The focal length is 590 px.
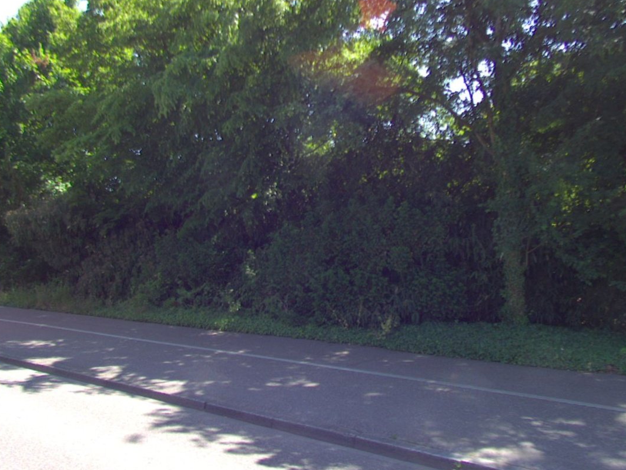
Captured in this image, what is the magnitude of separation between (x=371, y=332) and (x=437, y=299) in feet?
4.36

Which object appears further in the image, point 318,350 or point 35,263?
point 35,263

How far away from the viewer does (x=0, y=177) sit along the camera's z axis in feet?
65.5

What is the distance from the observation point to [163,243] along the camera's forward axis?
60.3 ft

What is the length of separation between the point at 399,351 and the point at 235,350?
10.0ft

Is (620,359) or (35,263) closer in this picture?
(620,359)

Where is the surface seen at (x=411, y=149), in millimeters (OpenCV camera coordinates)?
(2185, -1867, 13491)

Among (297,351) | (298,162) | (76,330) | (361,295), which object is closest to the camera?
(297,351)

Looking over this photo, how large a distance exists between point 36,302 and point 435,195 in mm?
12853

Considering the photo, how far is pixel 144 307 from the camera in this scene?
1452cm

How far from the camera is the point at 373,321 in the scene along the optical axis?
10.8 meters

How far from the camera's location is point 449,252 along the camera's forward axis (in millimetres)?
11219

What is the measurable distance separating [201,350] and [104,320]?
5.85 metres

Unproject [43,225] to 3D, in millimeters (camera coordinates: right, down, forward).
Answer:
(-8348, -310, 17578)

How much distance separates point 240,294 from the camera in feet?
46.1

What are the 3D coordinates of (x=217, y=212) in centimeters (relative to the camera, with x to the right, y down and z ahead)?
(-239, -56, 1451)

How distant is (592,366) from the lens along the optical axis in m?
8.33

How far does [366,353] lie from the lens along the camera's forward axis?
403 inches

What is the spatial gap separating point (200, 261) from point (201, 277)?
433mm

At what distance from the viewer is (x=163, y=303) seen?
1542 cm

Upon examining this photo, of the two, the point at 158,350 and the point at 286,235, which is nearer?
the point at 158,350

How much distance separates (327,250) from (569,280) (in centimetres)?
471

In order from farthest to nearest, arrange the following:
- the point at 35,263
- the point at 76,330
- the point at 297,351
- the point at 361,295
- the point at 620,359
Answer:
the point at 35,263
the point at 76,330
the point at 361,295
the point at 297,351
the point at 620,359
